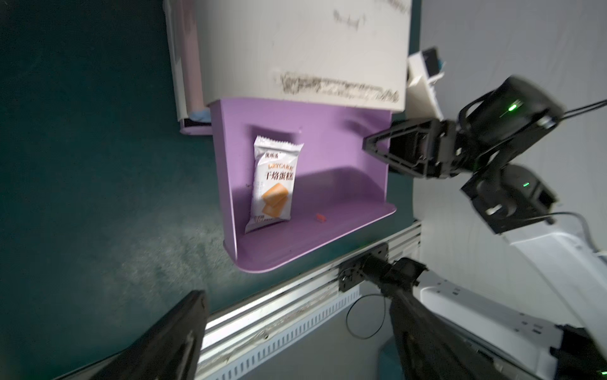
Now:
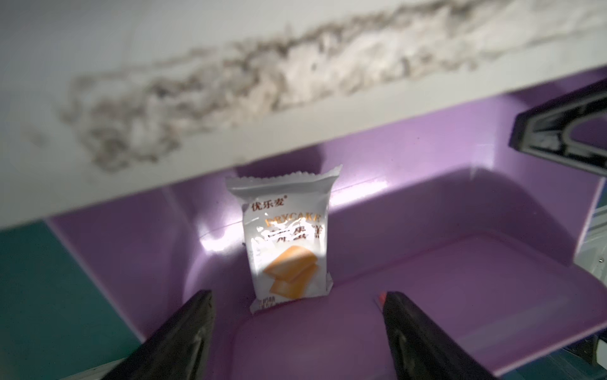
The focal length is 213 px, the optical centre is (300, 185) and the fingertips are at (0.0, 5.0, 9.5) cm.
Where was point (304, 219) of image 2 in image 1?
[285, 168]
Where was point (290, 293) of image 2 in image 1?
[272, 214]
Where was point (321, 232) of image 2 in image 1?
[292, 177]
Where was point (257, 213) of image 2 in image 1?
[266, 159]
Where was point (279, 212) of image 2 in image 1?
[275, 162]
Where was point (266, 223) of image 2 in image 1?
[269, 166]
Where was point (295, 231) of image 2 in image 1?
[280, 174]
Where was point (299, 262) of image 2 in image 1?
[279, 194]
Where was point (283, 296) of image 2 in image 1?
[268, 215]
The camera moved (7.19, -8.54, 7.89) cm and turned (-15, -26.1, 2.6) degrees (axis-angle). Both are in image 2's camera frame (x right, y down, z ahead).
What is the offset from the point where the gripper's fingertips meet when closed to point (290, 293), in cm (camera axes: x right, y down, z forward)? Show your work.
Match in image 1: (272, 214)
Lens distortion: small
Corrected for the turn = (272, 214) rotated by (15, 26.1, -2.6) degrees = (372, 156)
Shift in y = 156 - 293 = -137 px
Pixels from centre = 156 - 185 = -29 px
Depth = (focal length * move down - pixels from centre * move ahead) / shift = (213 * (-8.54) - (-29) * 7.89) / (-137) = (-1819.02 - (-228.81)) / (-137) = -1590.21 / (-137) = 11.6 cm
Right of the camera: about -0.5 cm
Down from the camera: about 5.5 cm
Offset = (right, down, depth) - fingertips = (-0.5, 5.5, 11.6) - (0.0, 5.0, 9.5) = (-0.5, 0.5, 2.1) cm
Is that point where the fingertips would close? no
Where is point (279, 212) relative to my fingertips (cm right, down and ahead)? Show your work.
Match in image 1: (275, 162)
Lens distortion: small
Corrected for the turn = (275, 162) rotated by (15, 26.1, -2.6) degrees = (375, 98)
Shift in y = 98 - 212 = -114 px
Pixels from centre = 98 - 185 = -87 px
Depth = (focal length * move down - pixels from centre * move ahead) / shift = (213 * (-8.54) - (-87) * 7.89) / (-114) = (-1819.02 - (-686.43)) / (-114) = -1132.59 / (-114) = 9.9 cm
Right of the camera = (x - centre x) * depth / focal length = (279 - 300) * 9.9 / 213 = -1.0 cm
Down from the camera = (y - centre y) * depth / focal length = (212 - 185) * 9.9 / 213 = 1.3 cm
Offset = (right, down, depth) - fingertips = (-1.0, 1.3, 9.9) - (0.0, 5.0, 9.5) = (-1.0, -3.7, 0.4) cm
Is that point where the fingertips would close? no
